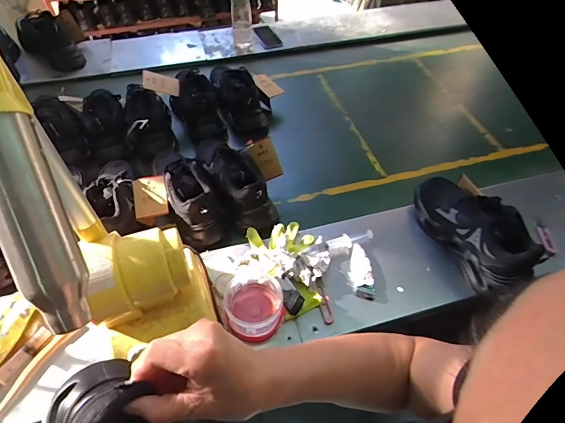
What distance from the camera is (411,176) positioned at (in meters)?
0.900

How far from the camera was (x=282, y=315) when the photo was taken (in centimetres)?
66.7

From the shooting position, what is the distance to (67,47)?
1184 mm

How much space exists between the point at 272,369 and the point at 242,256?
1.354 feet

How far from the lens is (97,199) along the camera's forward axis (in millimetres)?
738

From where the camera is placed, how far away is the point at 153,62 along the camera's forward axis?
52.14 inches

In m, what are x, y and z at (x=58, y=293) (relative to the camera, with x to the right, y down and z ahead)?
(-0.203, 0.074, 0.332)

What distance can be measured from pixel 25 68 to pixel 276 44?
0.845m

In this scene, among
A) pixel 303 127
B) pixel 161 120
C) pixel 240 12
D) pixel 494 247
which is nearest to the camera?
pixel 494 247

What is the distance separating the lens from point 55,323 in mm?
331

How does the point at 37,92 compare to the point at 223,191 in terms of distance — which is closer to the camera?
the point at 223,191

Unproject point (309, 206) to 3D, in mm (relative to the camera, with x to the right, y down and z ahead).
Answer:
(66, -11, 883)

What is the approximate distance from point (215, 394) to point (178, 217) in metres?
0.539

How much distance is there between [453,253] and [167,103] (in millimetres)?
881

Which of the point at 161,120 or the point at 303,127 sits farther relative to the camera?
the point at 303,127

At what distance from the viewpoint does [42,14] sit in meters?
1.199

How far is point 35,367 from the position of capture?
23.63 inches

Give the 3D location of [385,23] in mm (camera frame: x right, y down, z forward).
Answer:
(427, -778, 1512)

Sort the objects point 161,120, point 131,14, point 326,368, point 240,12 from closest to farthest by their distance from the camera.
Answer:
point 326,368, point 161,120, point 240,12, point 131,14

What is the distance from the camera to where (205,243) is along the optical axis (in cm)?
78.1

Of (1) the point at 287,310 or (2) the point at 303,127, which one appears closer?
(1) the point at 287,310

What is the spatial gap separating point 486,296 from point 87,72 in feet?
4.352

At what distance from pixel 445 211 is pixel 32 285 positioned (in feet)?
2.245
